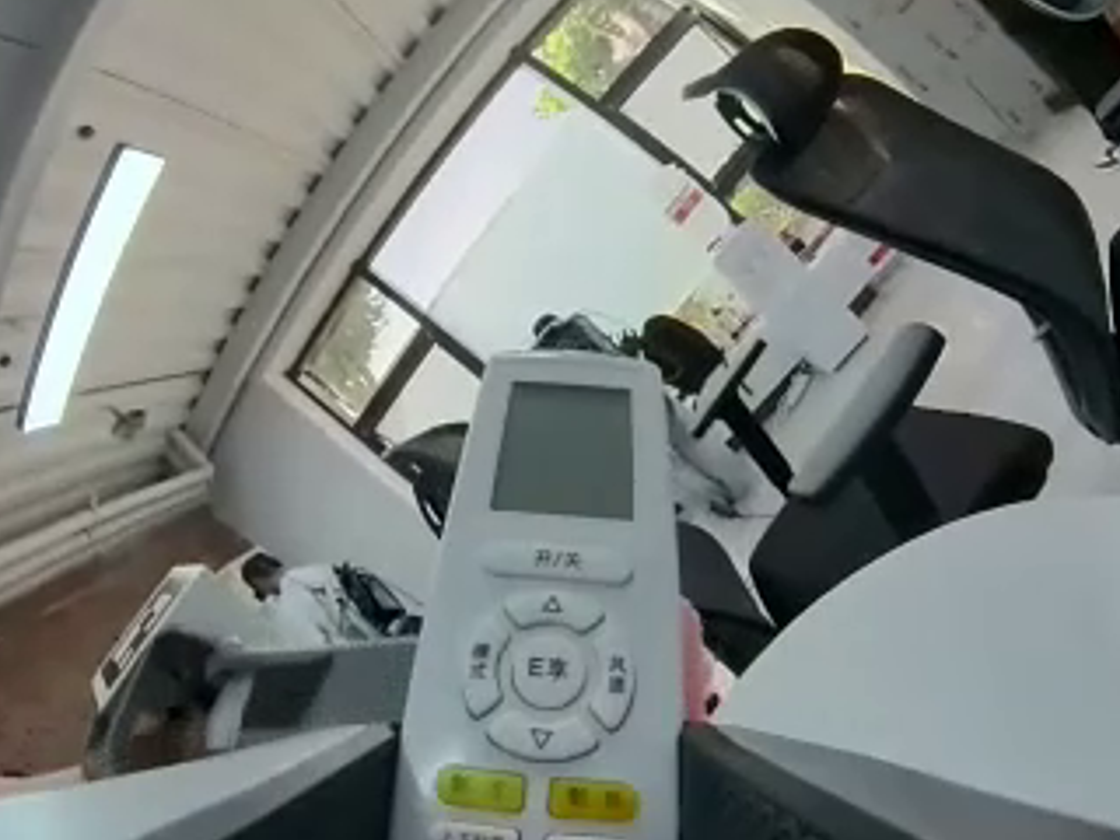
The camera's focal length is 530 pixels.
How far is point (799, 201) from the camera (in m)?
0.523
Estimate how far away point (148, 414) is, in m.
2.804
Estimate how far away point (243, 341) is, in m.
3.045
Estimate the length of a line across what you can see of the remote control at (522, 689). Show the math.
Actual span ≈ 5.7 cm
Edge pixels: (411, 677), (679, 708)
Apparent span = √((679 − 411)² + (708 − 677)²) = 270 px
